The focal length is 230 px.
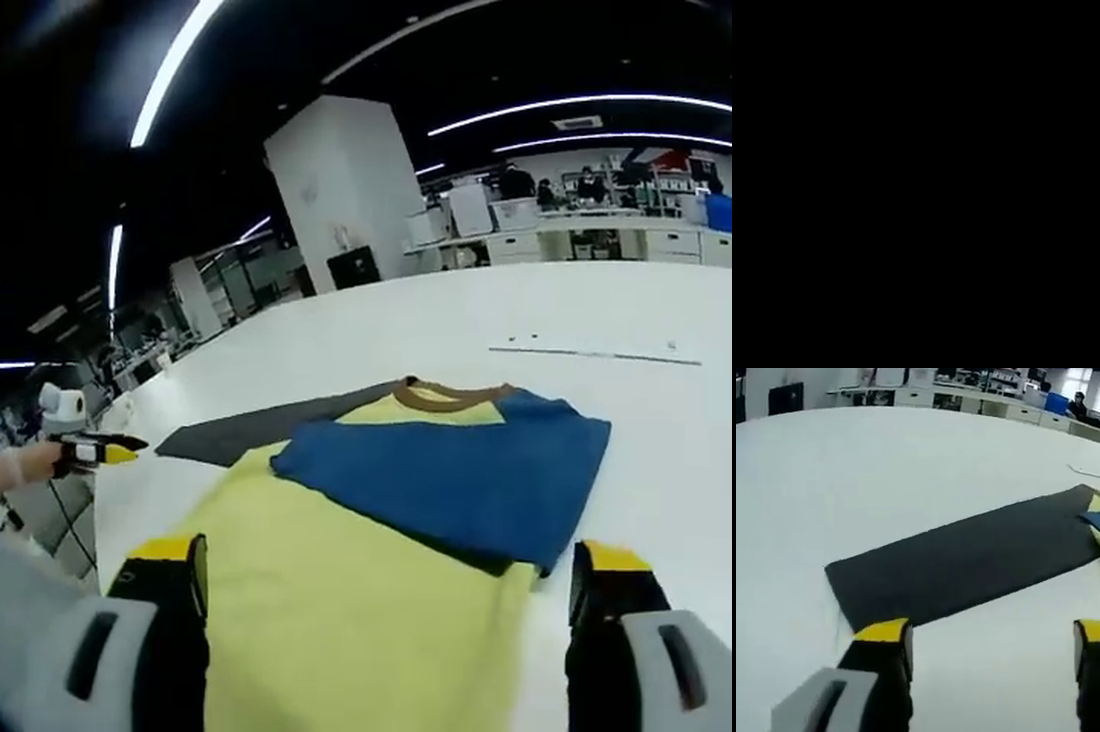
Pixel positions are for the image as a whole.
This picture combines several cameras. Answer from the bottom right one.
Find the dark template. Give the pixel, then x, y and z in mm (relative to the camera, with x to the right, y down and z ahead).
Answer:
[963, 559], at (46, 10, 228)

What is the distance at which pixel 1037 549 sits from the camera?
0.780ft

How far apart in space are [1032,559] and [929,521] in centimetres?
12.7

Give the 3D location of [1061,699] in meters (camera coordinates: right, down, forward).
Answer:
(0.092, 0.116, 0.118)

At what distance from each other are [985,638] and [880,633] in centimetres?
9.8

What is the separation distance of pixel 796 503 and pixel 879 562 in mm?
181

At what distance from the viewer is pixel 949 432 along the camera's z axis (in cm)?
59.2

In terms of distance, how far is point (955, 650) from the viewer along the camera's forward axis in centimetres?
16.0

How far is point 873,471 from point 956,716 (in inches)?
14.23

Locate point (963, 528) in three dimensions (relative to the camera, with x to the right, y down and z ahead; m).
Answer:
(0.054, -0.026, 0.266)

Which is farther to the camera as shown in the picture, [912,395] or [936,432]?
[912,395]

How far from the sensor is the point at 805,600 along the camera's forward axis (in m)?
0.189

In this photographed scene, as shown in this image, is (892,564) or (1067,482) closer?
(892,564)

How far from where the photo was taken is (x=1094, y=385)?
11.491 ft

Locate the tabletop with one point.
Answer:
[796,488]

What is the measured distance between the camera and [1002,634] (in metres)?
0.166

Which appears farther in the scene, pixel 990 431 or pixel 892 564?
pixel 990 431

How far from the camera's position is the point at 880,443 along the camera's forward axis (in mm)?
488

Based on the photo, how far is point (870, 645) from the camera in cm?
9.4
